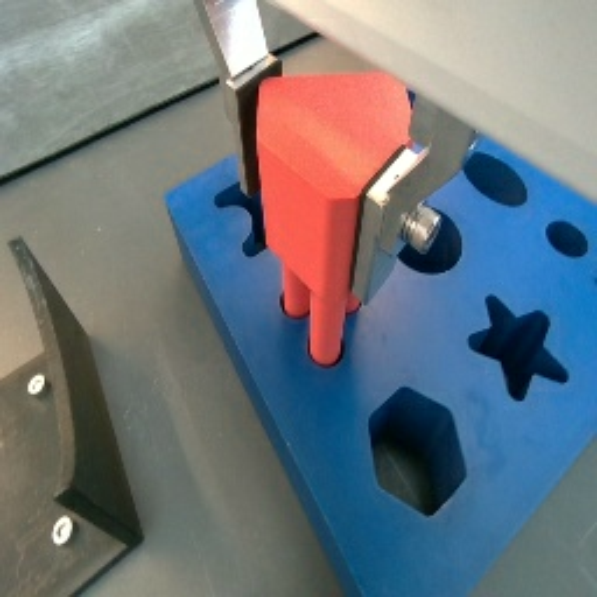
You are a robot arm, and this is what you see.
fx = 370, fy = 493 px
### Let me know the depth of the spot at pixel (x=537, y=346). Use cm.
18.4 centimeters

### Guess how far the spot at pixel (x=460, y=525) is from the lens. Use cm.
14.1 centimeters

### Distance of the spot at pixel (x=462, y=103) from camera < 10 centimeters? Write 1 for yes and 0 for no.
1

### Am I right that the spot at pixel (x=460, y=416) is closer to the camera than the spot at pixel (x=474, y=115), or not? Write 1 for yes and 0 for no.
0

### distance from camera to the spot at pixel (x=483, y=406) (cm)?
16.3 centimeters

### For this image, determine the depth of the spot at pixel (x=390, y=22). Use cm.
7.1 centimeters

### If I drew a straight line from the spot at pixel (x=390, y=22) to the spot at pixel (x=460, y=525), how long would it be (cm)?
13.7 centimeters

